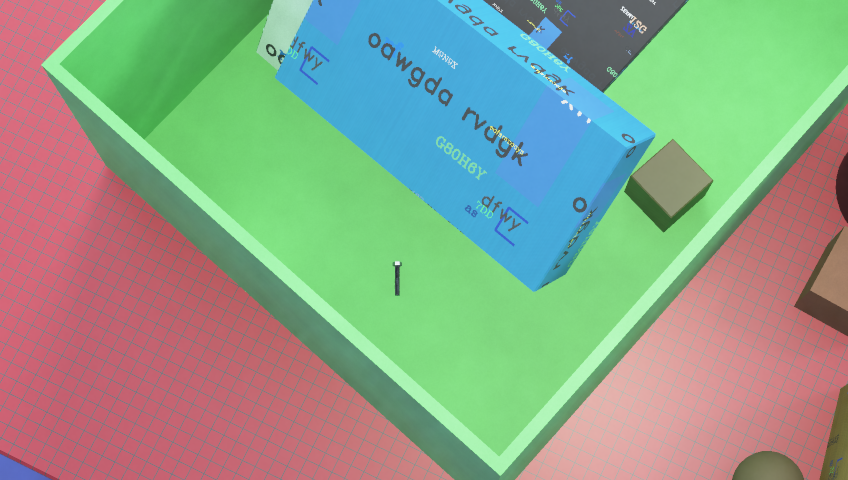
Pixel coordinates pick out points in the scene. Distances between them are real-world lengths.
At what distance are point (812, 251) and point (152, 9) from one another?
401 mm

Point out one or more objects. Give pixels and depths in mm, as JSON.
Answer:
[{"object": "block", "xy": [668, 185], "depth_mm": 945}]

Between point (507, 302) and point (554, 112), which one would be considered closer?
point (554, 112)

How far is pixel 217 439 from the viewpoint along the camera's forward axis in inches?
37.25

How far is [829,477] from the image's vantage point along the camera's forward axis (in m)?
0.913

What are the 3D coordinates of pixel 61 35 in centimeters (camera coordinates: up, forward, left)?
(12.3, 100.7, 21.8)

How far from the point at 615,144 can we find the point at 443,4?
110 mm

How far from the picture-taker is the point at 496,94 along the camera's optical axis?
2.643 feet

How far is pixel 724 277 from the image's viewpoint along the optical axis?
3.178 feet

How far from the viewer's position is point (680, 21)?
1.005 metres

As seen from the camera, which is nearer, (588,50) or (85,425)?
(588,50)

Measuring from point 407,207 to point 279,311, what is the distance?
4.28 inches

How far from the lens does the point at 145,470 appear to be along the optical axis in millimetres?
942

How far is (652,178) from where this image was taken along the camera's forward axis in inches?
37.23

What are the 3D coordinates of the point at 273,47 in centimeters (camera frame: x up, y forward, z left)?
(11.0, 95.7, 8.6)

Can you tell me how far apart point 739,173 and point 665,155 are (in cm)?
5.8

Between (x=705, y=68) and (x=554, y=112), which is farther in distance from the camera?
(x=705, y=68)

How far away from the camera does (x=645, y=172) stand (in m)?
0.947
